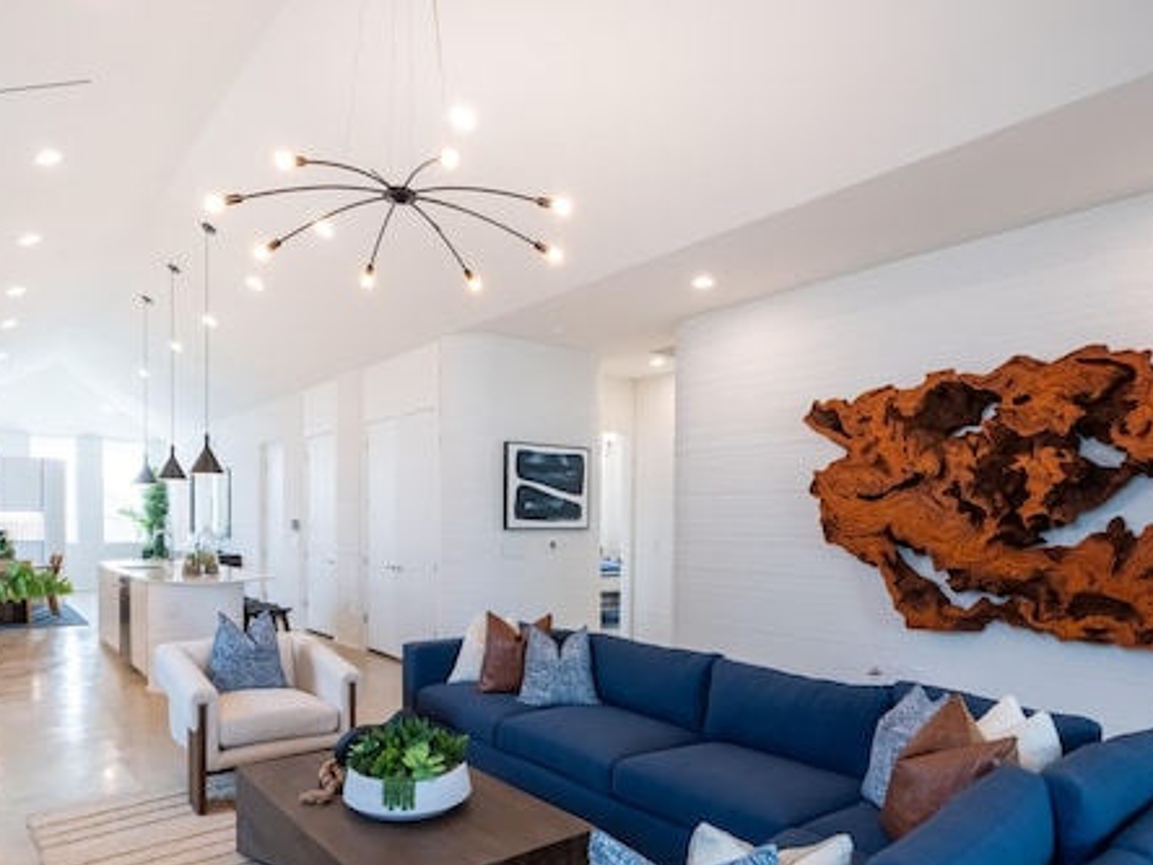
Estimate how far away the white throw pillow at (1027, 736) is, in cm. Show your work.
Edge pixels: (991, 706), (1058, 759)
Physical size ≈ 24.0 cm
Size in the image = √((1058 - 991)² + (759 - 706)²) = 85 px
Focal length ≈ 760 px
Distance = focal length × physical size / size in the image = 760 × 24.0 / 85 = 214.6 cm
